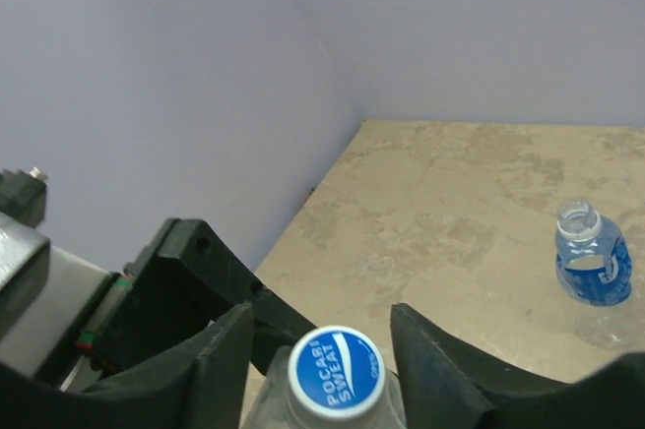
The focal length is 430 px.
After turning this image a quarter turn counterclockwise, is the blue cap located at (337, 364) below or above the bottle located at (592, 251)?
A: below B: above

A: below

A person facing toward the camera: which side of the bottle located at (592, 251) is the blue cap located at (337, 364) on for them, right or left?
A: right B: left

A: right

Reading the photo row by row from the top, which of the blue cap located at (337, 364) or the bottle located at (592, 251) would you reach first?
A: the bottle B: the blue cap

A: the bottle

